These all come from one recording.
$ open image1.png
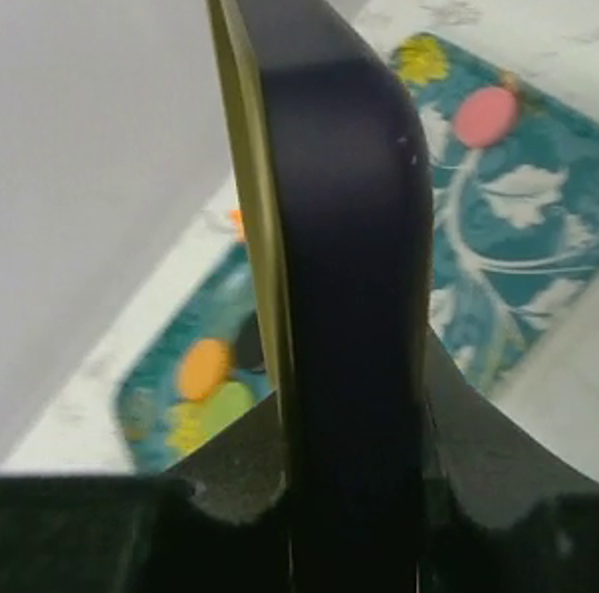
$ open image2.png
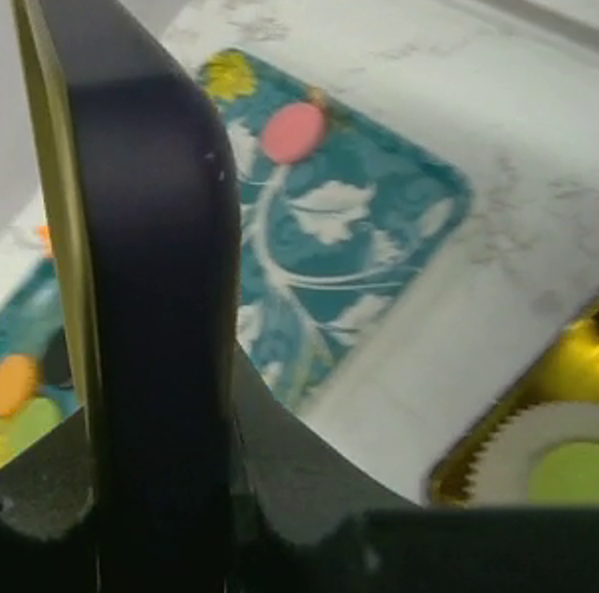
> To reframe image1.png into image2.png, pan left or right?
right
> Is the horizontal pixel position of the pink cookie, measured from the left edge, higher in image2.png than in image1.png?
no
